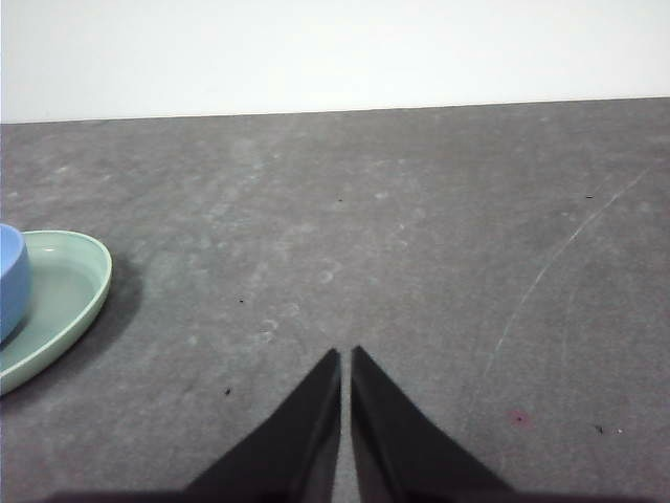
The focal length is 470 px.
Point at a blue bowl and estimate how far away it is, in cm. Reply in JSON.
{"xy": [8, 284], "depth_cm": 28.9}
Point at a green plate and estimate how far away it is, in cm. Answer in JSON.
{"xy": [63, 304], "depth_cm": 34.5}
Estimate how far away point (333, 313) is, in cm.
32.2
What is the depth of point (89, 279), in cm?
36.5
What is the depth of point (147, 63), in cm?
70.9
